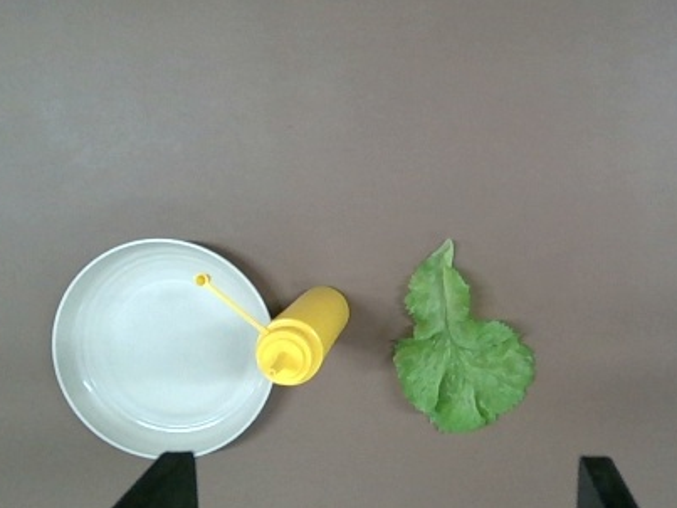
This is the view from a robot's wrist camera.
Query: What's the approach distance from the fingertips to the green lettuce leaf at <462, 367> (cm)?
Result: 40.3 centimetres
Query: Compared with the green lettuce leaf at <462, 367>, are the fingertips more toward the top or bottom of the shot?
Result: bottom
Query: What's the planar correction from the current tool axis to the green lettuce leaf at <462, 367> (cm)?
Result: right: 3.9 centimetres, then down: 10.5 centimetres
